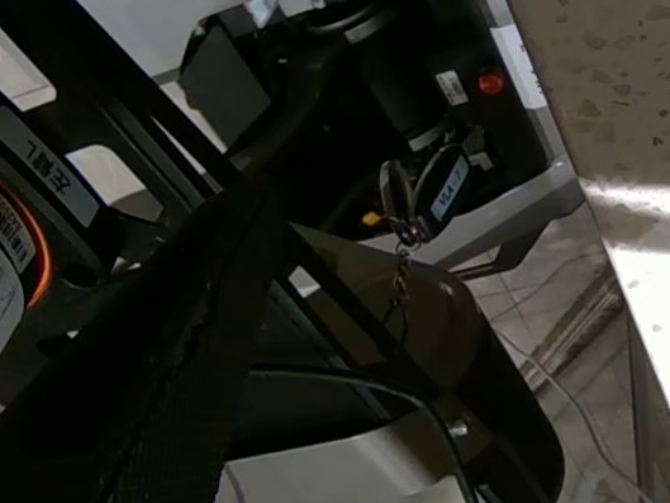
distance from camera to the spot at (x=621, y=28):
0.119 m
distance from camera to the spot at (x=378, y=441):
0.337 m
distance from camera to the spot at (x=450, y=95):
0.888 m
distance from camera to the spot at (x=454, y=124):
0.910 m
distance from camera to the spot at (x=645, y=132):
0.130 m
distance from camera to the spot at (x=518, y=241):
1.023 m
depth reading for the spot at (x=269, y=105):
0.975 m
